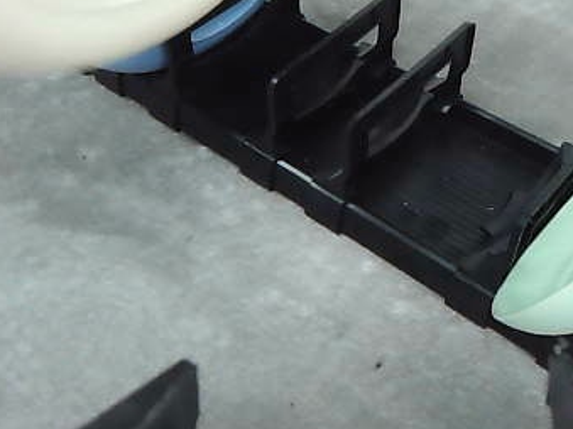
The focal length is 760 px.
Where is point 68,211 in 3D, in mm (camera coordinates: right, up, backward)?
(-116, 2, -428)

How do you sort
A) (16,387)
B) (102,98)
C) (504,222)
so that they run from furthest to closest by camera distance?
(102,98) > (504,222) > (16,387)

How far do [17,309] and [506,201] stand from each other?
0.25 metres

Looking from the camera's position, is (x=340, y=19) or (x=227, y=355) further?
(x=340, y=19)

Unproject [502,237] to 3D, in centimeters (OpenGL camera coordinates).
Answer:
(10.6, -1.1, -36.8)

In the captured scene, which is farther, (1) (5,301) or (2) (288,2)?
(2) (288,2)

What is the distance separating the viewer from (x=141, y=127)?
46.8 cm

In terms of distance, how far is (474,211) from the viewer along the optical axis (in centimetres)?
40.2

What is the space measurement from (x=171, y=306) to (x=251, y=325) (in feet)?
0.14

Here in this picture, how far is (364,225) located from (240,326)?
0.260 feet

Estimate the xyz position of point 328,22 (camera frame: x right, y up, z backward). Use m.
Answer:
(0.029, 0.133, -0.526)

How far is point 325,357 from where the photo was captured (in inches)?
14.12

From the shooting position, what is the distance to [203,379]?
357mm

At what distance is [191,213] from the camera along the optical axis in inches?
16.59

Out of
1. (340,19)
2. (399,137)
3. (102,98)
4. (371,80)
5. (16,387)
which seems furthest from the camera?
(340,19)

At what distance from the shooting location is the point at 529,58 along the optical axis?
1.603 feet

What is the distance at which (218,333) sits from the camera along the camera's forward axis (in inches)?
14.62

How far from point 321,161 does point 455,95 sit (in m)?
0.09

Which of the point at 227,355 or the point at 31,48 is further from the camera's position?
the point at 227,355

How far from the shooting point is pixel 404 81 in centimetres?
36.1

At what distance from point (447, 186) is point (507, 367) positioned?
0.363 ft

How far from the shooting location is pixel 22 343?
1.236 ft

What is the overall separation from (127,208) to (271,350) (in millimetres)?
121
